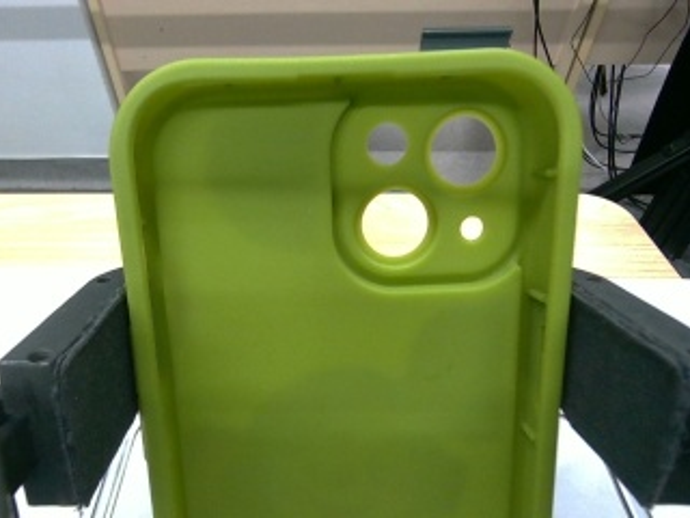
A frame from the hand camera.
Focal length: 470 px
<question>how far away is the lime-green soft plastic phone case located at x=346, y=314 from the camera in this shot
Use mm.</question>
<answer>85</answer>
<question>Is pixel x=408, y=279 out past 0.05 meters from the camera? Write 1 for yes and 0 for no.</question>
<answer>1</answer>
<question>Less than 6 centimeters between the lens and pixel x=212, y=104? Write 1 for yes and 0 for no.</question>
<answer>0</answer>
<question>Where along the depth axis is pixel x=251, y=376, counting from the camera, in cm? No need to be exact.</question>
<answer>9</answer>
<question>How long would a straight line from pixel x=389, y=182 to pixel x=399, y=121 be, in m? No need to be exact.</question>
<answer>0.01</answer>
